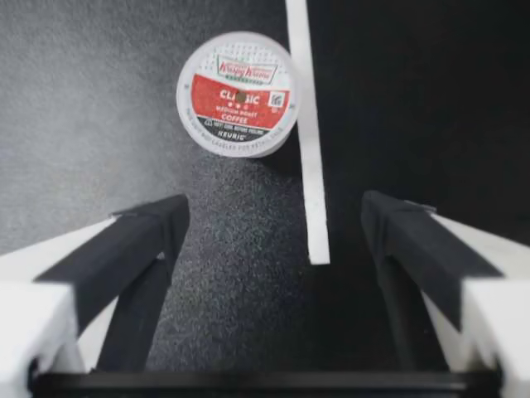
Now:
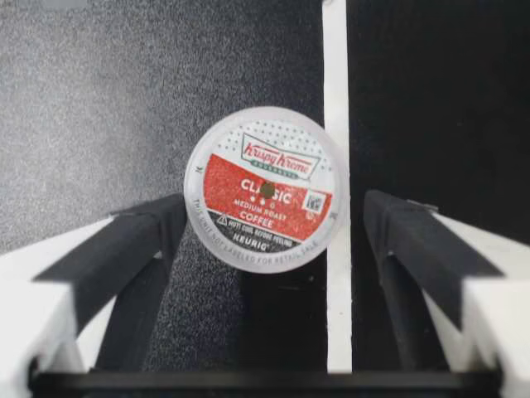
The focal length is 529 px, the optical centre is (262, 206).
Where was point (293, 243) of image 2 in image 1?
[264, 131]
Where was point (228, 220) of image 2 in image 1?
[213, 121]
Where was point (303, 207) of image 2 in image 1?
[269, 105]
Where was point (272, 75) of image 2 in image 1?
[246, 21]
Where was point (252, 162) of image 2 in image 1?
[226, 76]
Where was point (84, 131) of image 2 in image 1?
[102, 80]
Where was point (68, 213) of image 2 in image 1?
[93, 145]
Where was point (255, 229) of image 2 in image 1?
[234, 126]
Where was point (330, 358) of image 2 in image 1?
[311, 240]
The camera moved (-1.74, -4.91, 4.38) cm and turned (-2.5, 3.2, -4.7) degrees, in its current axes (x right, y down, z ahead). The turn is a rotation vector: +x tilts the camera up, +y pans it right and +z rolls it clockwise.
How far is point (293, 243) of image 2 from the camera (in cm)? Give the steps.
Match in image 1: (264, 131)
Lens distortion: small
With the camera's turn undone = (264, 131) rotated by (2.5, -3.2, 4.7) degrees = (242, 106)
Parallax in y = 106 - 243 = -137 px
Pixels from centre = 106 - 206 = -100 px
Depth = (focal length * move down - pixels from centre * move ahead) / parallax = (529 * (-4.91) - (-100) * 4.38) / (-137) = (-2597.39 - (-438)) / (-137) = -2159.39 / (-137) = 15.8 cm
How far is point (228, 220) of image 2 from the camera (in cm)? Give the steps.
Match in image 1: (213, 121)
Lens distortion: small
With the camera's turn undone = (213, 121) rotated by (2.5, -3.2, 4.7) degrees = (191, 92)
Parallax in y = 92 - 220 = -128 px
Pixels from centre = 92 - 206 = -114 px
Depth = (focal length * move down - pixels from centre * move ahead) / parallax = (529 * (-4.91) - (-114) * 4.38) / (-128) = (-2597.39 - (-499.32)) / (-128) = -2098.07 / (-128) = 16.4 cm
